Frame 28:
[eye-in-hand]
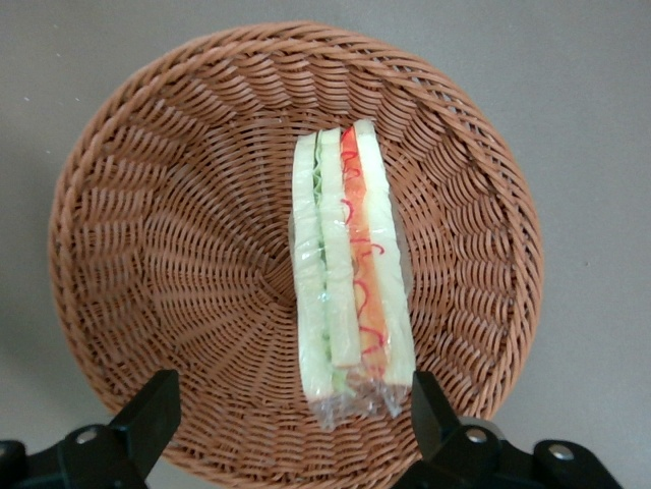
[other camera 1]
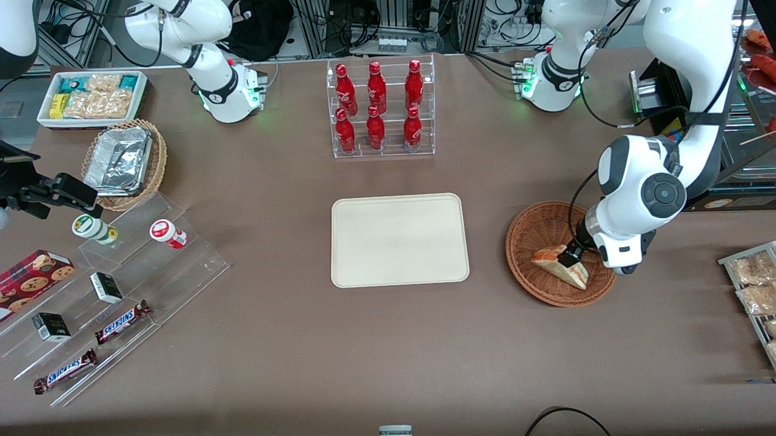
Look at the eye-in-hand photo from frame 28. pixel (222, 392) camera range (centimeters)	29.4
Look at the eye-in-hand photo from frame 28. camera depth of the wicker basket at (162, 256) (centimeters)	27.8
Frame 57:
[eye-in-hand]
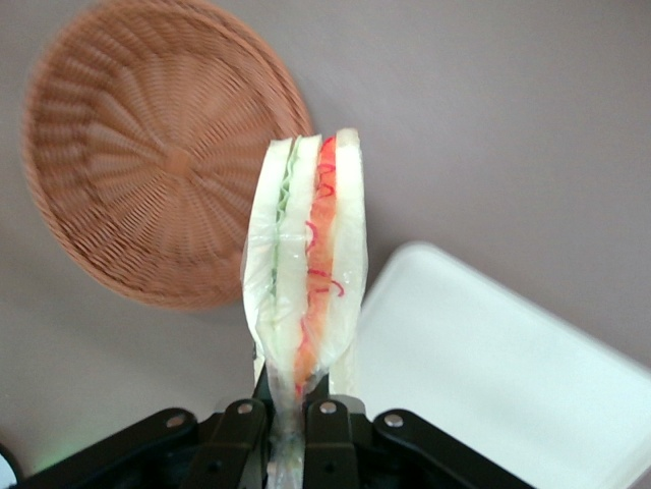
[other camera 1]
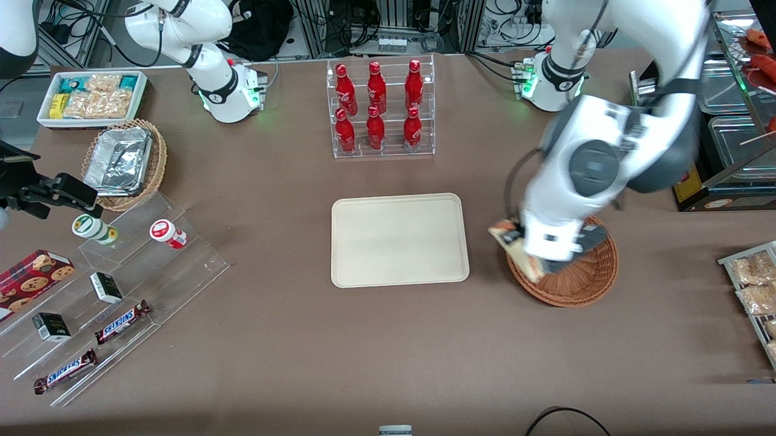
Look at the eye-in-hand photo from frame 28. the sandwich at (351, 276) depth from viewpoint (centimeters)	16.9
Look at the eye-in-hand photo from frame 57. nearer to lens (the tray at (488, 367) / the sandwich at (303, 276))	sandwich
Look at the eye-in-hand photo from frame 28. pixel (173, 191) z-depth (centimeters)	26.8
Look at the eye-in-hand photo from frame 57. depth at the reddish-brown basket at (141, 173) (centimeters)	42.1
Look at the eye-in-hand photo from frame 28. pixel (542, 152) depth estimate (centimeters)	26.0
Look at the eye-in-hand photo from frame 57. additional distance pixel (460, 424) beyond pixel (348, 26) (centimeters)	8.9
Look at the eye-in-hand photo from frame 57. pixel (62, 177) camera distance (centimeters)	41.1
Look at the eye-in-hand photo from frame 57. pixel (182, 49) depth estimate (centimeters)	38.4
